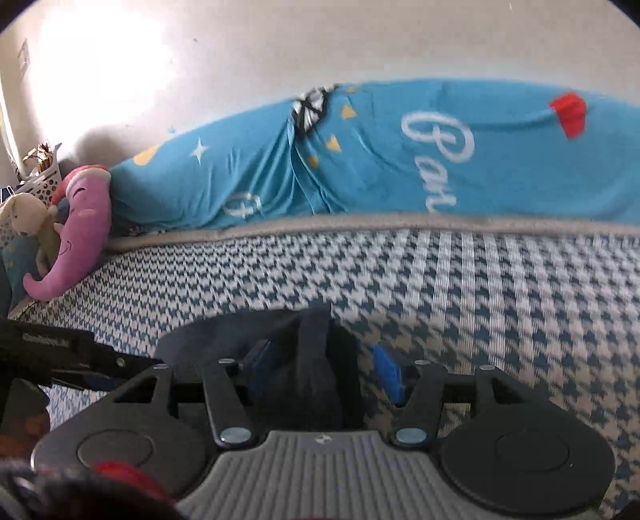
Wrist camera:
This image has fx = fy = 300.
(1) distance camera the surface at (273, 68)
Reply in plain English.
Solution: About 39.6 cm from the camera.
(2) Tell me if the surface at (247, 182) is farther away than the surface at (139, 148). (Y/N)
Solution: N
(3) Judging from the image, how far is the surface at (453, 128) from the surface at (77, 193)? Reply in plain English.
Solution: approx 70.9 cm
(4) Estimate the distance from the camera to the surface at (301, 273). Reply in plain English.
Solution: Estimated at 31.8 cm.
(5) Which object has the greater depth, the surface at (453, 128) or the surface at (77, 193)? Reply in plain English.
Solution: The surface at (77, 193), it's more distant.
